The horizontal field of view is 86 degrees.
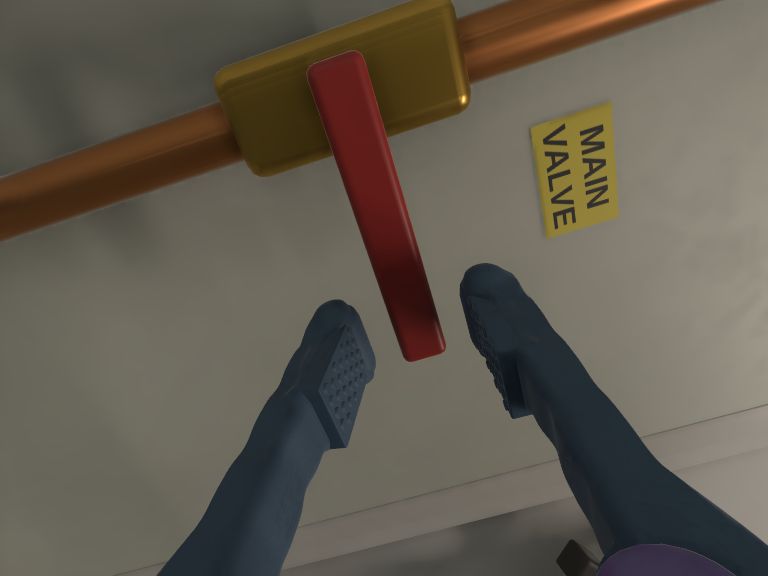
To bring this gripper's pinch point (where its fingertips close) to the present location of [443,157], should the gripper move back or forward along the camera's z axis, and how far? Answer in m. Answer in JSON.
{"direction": "forward", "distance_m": 0.073}

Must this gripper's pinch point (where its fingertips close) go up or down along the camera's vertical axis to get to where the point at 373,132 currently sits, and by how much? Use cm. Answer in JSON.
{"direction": "up", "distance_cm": 5.4}

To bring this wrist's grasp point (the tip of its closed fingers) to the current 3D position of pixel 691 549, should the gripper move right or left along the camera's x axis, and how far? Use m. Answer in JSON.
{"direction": "right", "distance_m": 0.028}

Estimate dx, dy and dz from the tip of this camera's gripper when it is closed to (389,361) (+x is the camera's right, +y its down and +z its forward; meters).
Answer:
(-0.007, 0.034, 0.122)

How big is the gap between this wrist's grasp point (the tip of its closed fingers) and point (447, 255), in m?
0.102

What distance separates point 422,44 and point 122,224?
17.5cm

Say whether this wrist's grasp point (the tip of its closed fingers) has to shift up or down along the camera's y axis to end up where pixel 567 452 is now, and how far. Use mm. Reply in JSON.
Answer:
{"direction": "down", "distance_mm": 17}

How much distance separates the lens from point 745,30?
0.629 ft

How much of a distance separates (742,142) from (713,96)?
0.031 metres

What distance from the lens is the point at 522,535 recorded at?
35.7 centimetres

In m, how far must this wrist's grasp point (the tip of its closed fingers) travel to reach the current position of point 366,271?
0.100

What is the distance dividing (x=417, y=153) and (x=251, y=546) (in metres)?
0.179

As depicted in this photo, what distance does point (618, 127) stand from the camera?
8.13 inches

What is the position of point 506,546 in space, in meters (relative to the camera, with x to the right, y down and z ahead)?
(0.107, 0.227, 0.362)

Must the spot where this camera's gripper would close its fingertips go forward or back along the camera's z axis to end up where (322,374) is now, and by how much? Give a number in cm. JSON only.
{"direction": "back", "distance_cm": 2.9}

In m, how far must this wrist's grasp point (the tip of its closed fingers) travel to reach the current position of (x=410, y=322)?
0.004

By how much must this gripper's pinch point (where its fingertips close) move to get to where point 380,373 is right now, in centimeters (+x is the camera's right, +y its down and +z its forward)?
(-1.2, 4.2, 12.5)

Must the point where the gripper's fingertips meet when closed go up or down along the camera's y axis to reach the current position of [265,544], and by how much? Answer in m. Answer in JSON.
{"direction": "down", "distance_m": 0.038}

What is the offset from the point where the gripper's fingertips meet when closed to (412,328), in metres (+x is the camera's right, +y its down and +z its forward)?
(-0.001, 0.002, 0.004)

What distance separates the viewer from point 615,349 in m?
0.262
